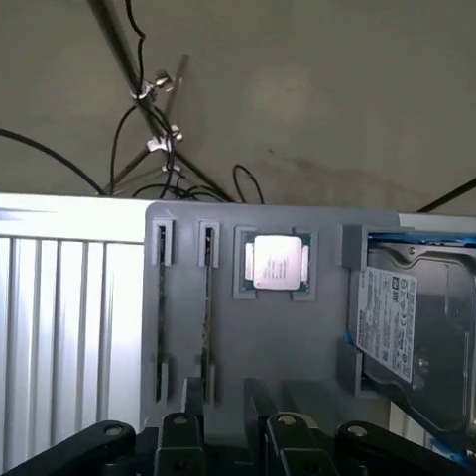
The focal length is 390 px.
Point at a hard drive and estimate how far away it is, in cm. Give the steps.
Position in the image: (422, 329)
Endpoints: (416, 419), (427, 246)
Apparent size = sqrt((427 - 416)^2 + (419 - 246)^2) = 173 px
Physical size: about 9.7 cm
Distance = focal length * physical size / apparent size = 390 * 9.7 / 173 = 21.9 cm
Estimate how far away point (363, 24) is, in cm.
115.5
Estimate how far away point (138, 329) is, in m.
0.326
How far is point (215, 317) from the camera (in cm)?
31.9
